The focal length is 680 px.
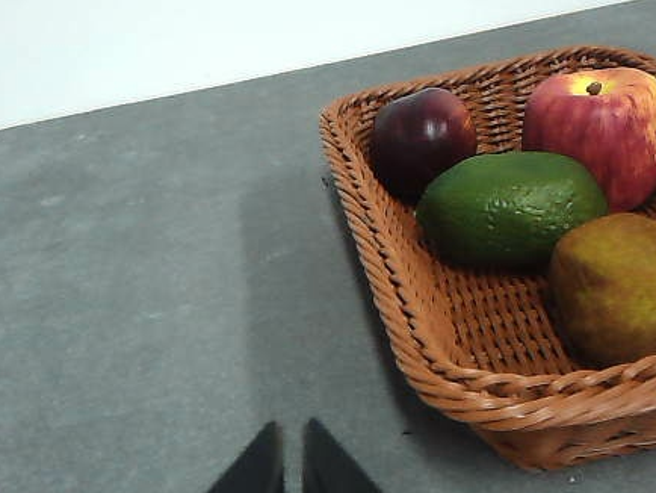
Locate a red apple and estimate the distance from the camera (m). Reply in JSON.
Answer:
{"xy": [600, 124], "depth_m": 0.336}

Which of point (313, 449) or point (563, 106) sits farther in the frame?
point (563, 106)

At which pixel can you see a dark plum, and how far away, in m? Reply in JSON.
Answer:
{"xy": [419, 138], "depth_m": 0.385}

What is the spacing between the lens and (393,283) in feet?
0.860

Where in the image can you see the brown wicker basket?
(464, 368)

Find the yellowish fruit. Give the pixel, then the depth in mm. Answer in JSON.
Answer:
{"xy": [638, 289], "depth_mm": 252}

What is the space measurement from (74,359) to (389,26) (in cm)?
49.7

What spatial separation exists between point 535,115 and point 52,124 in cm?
51.8

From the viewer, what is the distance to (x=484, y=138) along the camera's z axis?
1.485 ft

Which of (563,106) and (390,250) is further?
(563,106)

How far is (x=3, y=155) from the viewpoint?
2.115 feet

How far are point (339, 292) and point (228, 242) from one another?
0.098 metres

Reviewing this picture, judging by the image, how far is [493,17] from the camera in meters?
0.724

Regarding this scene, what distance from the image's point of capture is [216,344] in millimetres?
343

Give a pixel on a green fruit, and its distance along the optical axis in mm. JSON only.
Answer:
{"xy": [510, 207], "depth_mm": 313}

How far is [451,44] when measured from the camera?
0.711m

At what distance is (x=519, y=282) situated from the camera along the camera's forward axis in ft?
1.085

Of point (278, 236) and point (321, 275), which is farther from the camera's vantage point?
point (278, 236)

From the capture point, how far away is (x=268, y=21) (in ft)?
2.260

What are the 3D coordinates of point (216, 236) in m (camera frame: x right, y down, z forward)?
(-0.071, -0.006, 0.439)

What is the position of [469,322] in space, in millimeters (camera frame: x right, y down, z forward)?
(64, 35, 312)

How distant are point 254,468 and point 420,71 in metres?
0.598
